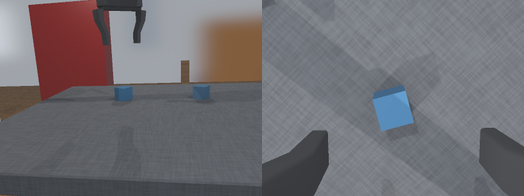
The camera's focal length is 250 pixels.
Prompt: Do you think the cube seen at 392,107 or the surface at 449,110 is closer to the camera?
Response: cube seen at 392,107

Prompt: Please report the distance between the lens and the surface at 445,33. (in millimetres)
Response: 249

Prompt: From where this photo was taken, how far away is the surface at 355,62, in millimetres?
Response: 253

